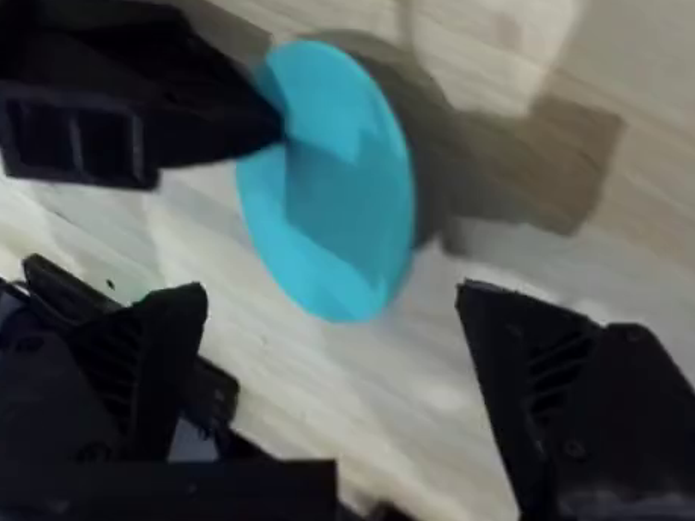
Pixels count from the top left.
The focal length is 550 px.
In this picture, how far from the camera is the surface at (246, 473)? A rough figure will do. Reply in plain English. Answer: The estimated depth of the surface at (246, 473) from the camera is 10 cm.
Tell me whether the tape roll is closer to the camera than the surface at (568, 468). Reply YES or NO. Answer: I don't see any tape roll in this image.
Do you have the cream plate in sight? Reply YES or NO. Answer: NO
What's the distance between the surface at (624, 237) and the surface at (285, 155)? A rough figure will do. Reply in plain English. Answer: Taking depth into account, the surface at (624, 237) and the surface at (285, 155) are 14 cm apart.
